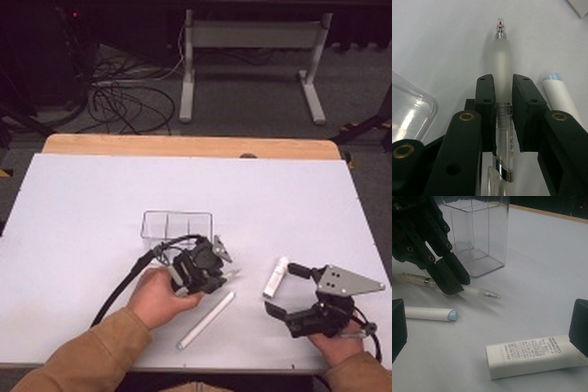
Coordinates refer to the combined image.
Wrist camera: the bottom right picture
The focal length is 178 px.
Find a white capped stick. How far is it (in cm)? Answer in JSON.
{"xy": [428, 313], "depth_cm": 18.3}
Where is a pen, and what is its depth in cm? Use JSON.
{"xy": [479, 291], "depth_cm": 20.1}
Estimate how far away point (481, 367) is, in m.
0.143
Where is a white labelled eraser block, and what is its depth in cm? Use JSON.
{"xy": [536, 355], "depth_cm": 12.5}
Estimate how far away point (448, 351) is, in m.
0.157
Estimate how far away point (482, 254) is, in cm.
22.9
